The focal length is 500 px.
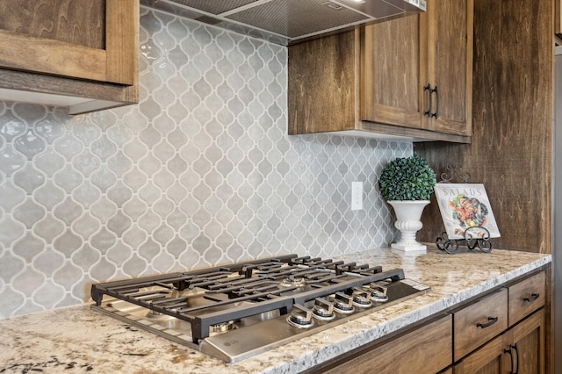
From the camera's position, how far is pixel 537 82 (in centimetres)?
235

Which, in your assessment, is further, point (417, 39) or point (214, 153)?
point (417, 39)

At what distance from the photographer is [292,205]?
201 centimetres

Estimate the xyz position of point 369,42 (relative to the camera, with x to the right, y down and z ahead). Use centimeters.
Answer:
(32, -52, 182)

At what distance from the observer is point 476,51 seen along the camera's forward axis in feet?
8.27

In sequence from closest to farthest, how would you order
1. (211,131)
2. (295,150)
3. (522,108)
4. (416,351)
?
1. (416,351)
2. (211,131)
3. (295,150)
4. (522,108)

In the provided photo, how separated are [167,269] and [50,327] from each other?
1.50 feet

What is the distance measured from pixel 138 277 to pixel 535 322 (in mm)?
1700

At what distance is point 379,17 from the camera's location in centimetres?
164

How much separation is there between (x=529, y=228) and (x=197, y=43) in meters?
1.74

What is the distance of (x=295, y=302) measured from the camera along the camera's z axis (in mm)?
1219

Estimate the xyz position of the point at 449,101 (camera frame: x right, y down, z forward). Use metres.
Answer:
(0.76, -0.39, 2.27)

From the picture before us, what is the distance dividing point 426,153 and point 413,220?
19.7 inches

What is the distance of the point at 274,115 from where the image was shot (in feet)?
6.34

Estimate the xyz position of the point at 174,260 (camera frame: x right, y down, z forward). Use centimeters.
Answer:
(-34, 23, 159)

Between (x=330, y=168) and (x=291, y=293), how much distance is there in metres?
0.93

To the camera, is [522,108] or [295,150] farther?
[522,108]

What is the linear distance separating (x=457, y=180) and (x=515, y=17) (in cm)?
83

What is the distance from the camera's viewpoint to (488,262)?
2.03 metres

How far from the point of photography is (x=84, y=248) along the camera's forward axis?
1.38 meters

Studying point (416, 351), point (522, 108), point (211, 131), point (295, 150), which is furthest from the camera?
point (522, 108)

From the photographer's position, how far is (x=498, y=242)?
2.45m

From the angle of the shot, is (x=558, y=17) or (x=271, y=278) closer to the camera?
(x=271, y=278)
